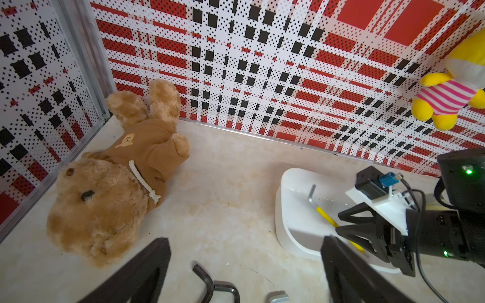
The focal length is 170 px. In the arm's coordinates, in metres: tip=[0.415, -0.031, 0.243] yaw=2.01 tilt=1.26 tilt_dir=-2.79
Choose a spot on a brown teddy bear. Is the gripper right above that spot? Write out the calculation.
Brown teddy bear: at (112, 184)
Going straight down, the gripper lands at: (204, 299)
Offset right in the picture: about -0.152 m
Offset up in the picture: about 0.101 m
Picture right, in the arm's axes = (cos(yaw), sin(yaw)) = (cos(2.01), sin(2.01)) = (-0.425, 0.905)
Picture up, in the arm's axes = (-sin(yaw), cos(yaw)) = (-0.905, -0.425)
Move = offset right * picture right + offset up * picture up = -0.152 * (-0.425, 0.905) + 0.101 * (-0.905, -0.425) = (-0.027, -0.180) m
Target = tip + move = (0.415, -0.031) + (-0.027, -0.180) = (0.388, -0.211) m
Distance to move = sqrt((-0.027)^2 + (-0.180)^2) = 0.182 m
Lined up (within 0.02 m)? 0.182 >= 0.02, so no
